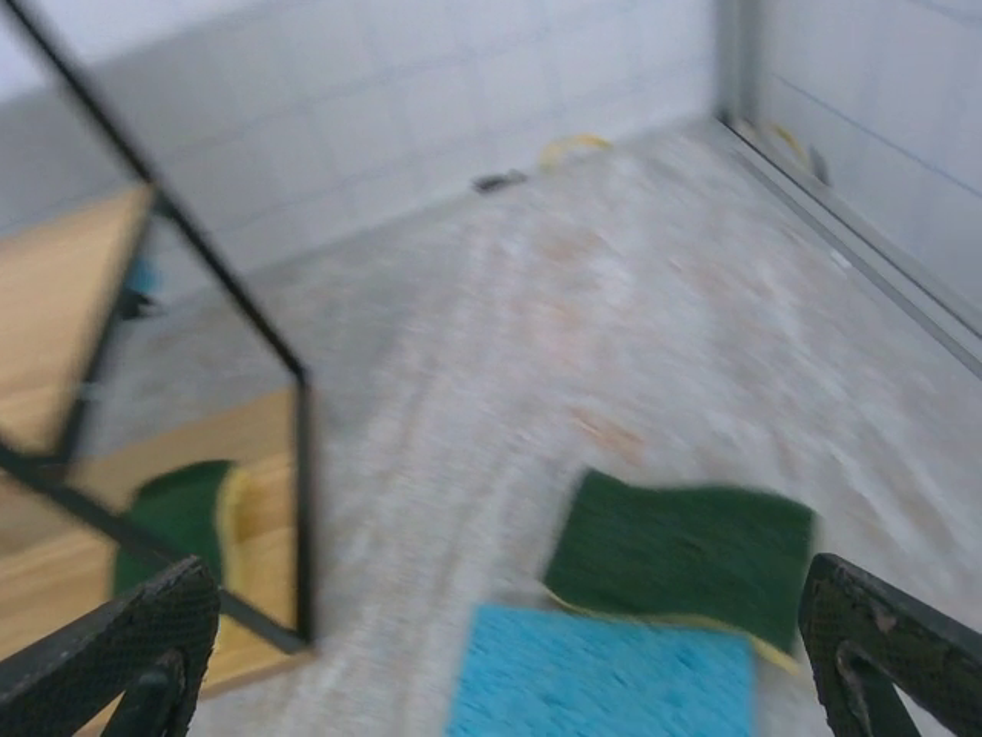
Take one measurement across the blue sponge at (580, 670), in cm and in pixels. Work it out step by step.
Actual span: about 11.9 cm
Opposite edges: (462, 670), (751, 670)
Apparent span = 751 - 462 = 289 px
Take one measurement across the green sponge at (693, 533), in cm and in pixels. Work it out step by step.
Actual span: about 6.5 cm
Opposite edges: (670, 621), (707, 485)
Apparent span = sqrt((707 - 670)^2 + (621 - 485)^2) = 141 px
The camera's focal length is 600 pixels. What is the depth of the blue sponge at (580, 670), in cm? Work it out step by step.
Distance from the camera = focal length * actual span / apparent span = 600 * 11.9 / 289 = 24.7 cm
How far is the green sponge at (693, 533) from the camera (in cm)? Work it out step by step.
Distance from the camera = focal length * actual span / apparent span = 600 * 6.5 / 141 = 27.7 cm
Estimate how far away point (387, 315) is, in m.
0.472
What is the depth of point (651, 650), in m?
0.248
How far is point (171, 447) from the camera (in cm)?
41.8
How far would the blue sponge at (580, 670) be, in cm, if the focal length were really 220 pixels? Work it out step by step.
Distance from the camera = focal length * actual span / apparent span = 220 * 11.9 / 289 = 9.1 cm
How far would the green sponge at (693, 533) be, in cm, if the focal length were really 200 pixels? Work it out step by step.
Distance from the camera = focal length * actual span / apparent span = 200 * 6.5 / 141 = 9.2 cm
